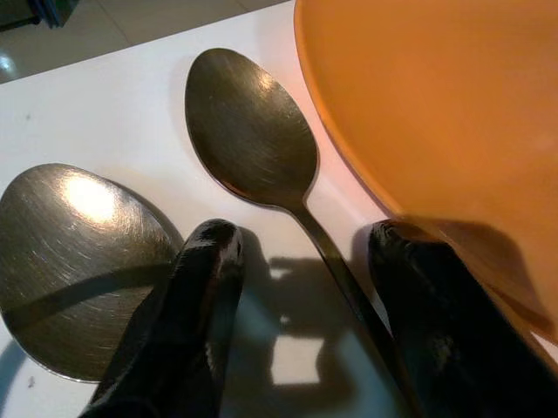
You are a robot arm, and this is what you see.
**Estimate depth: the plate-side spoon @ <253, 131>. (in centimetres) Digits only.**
12.5

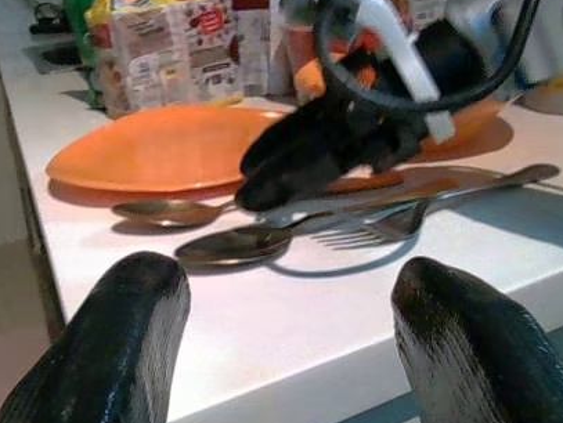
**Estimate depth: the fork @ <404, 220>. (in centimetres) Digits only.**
33.9

